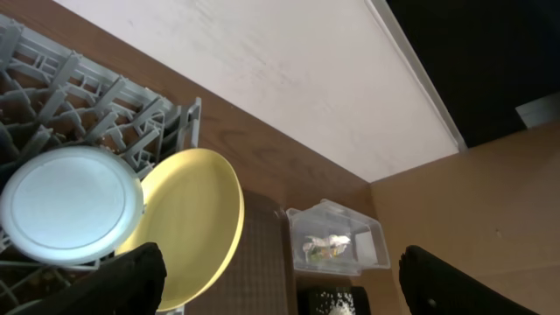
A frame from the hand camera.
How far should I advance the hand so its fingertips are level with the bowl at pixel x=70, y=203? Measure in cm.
13.1
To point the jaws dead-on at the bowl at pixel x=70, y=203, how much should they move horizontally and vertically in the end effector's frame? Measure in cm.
18.4 to the left, 7.1 down
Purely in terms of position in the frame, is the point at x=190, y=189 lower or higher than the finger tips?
higher
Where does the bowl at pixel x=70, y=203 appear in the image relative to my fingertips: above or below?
above
